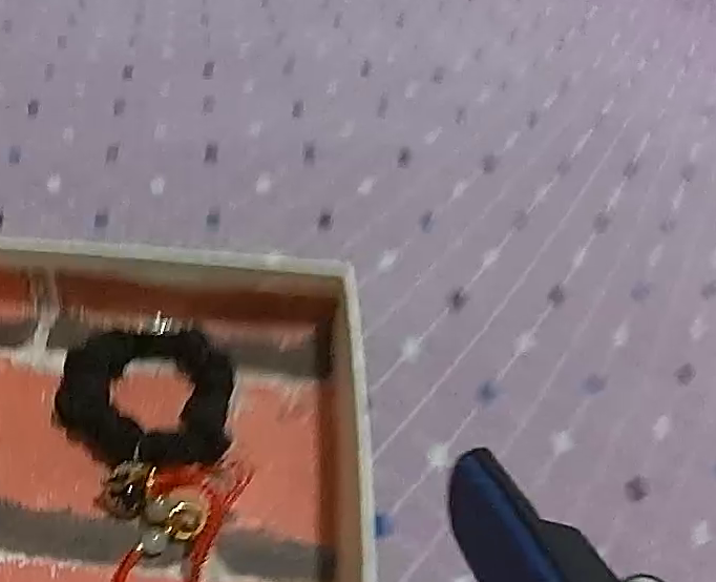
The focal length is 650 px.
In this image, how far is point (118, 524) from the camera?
0.625ft

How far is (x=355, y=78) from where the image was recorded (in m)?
0.425

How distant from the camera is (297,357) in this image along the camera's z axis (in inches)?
9.97

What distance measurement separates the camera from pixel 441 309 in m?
0.287

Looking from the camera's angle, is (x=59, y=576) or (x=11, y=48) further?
(x=11, y=48)

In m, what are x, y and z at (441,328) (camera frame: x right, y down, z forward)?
(0.037, 0.016, 0.280)

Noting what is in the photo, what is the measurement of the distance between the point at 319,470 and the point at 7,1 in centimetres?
50.6

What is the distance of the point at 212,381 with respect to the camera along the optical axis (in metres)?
0.221

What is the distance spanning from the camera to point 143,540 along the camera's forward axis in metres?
0.186

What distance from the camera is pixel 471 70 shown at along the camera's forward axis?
46.3 centimetres

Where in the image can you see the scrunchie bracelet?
(143, 394)

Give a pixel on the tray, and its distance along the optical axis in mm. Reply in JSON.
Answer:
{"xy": [348, 556], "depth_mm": 185}

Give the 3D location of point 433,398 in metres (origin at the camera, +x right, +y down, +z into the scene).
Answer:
(0.030, 0.042, 0.253)

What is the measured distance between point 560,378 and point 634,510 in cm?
6.6

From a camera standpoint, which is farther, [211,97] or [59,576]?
[211,97]

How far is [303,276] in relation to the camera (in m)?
0.244

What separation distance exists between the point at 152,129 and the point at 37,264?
0.142 meters

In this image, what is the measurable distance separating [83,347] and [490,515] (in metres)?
0.168

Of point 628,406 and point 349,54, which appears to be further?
point 349,54
